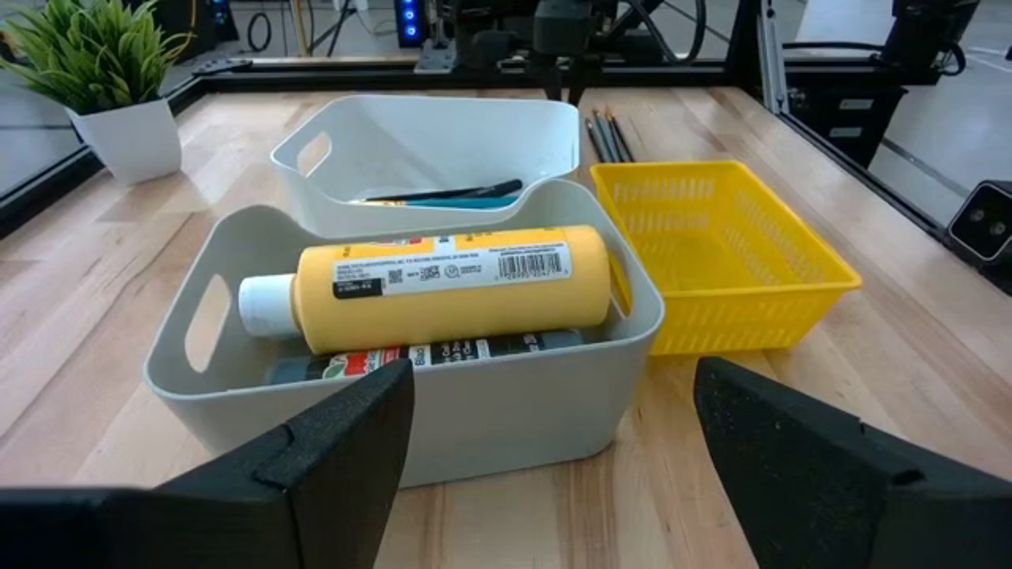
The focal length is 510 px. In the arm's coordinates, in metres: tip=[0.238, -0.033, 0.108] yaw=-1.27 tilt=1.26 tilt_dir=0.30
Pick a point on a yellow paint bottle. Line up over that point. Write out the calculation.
Yellow paint bottle: pixel (443, 285)
Going straight down, the gripper lands: below the image
Gap right in the image ≈ -0.038 m
Gap up in the image ≈ 0.100 m
Image right, in the arm's axes = (cos(yaw), sin(yaw)) = (cos(-1.27), sin(-1.27)) = (0.296, -0.955)
Image up, in the arm's axes = (-sin(yaw), cos(yaw)) = (0.955, 0.296)
Move = gap right * image right + gap up * image up = -0.038 * (0.296, -0.955) + 0.100 * (0.955, 0.296) = (0.084, 0.066) m
Target = tip + move = (0.238, -0.033) + (0.084, 0.066) = (0.322, 0.033) m
Distance to move = sqrt(0.084^2 + 0.066^2) = 0.107 m
Lined up already (within 0.02 m)? 0.107 >= 0.02, so no
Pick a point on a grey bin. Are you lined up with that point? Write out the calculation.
Grey bin: pixel (500, 418)
Going straight down, the gripper lands: below the image
Gap right in the image ≈ -0.014 m
Gap up in the image ≈ 0.056 m
Image right, in the arm's axes = (cos(yaw), sin(yaw)) = (cos(-1.27), sin(-1.27)) = (0.296, -0.955)
Image up, in the arm's axes = (-sin(yaw), cos(yaw)) = (0.955, 0.296)
Move = gap right * image right + gap up * image up = -0.014 * (0.296, -0.955) + 0.056 * (0.955, 0.296) = (0.049, 0.030) m
Target = tip + move = (0.238, -0.033) + (0.049, 0.030) = (0.287, -0.003) m
Distance to move = sqrt(0.049^2 + 0.030^2) = 0.057 m
Lined up (within 0.02 m)? 0.057 >= 0.02, so no
